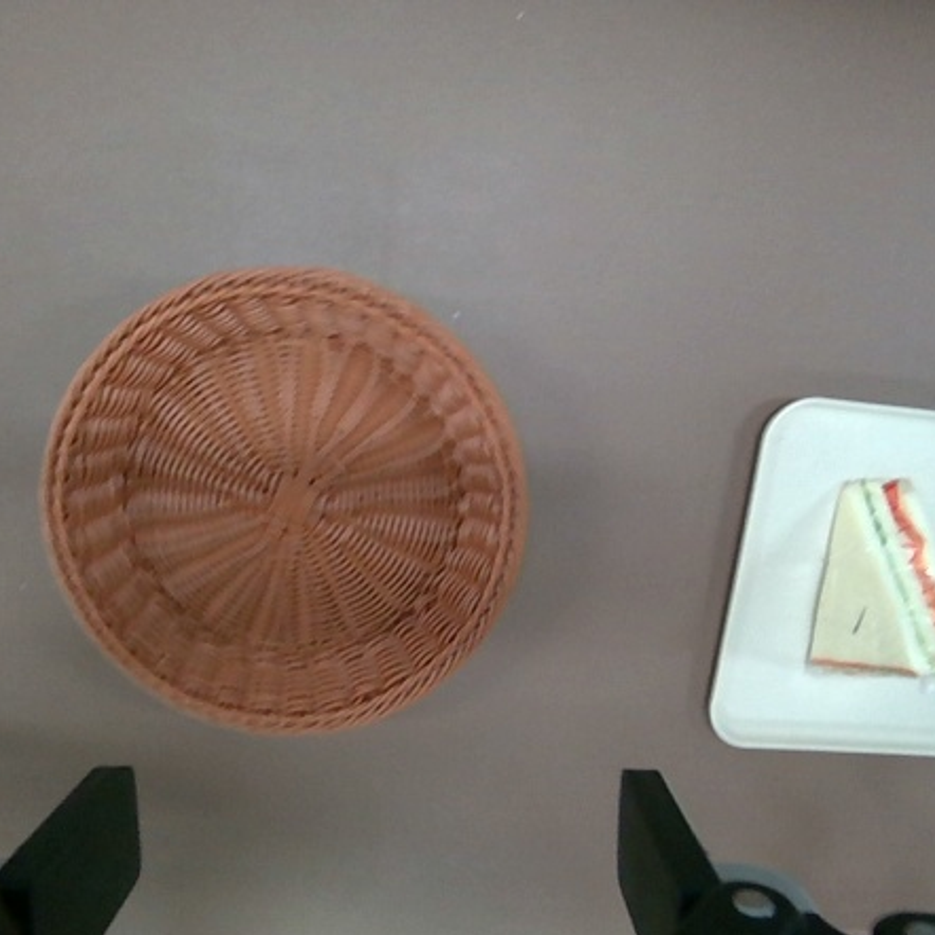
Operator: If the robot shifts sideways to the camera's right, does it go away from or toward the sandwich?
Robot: toward
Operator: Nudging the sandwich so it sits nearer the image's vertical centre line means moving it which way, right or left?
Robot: left
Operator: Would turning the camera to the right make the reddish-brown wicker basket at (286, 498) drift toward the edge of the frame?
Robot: yes
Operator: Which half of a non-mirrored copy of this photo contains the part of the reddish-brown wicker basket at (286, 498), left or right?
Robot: left
